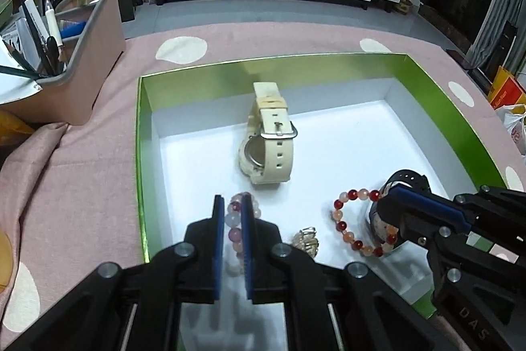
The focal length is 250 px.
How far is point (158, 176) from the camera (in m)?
0.172
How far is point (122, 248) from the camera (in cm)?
16.0
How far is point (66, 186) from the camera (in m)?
0.187
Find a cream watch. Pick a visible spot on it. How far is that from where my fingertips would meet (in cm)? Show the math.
Where the fingertips would meet: at (230, 203), depth: about 13.1 cm
Cream watch: at (269, 141), depth: about 15.4 cm
Ahead = object depth - fingertip depth = 15.4 - 13.1 = 2.3 cm
Right of the fingertips: about 2.5 cm
Down from the fingertips: about -3.3 cm
Straight-line distance = sqrt(ahead^2 + right^2 + down^2) = sqrt(2.3^2 + 2.5^2 + (-3.3)^2) = 4.7 cm
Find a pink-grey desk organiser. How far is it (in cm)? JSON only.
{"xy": [86, 60], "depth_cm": 22.0}
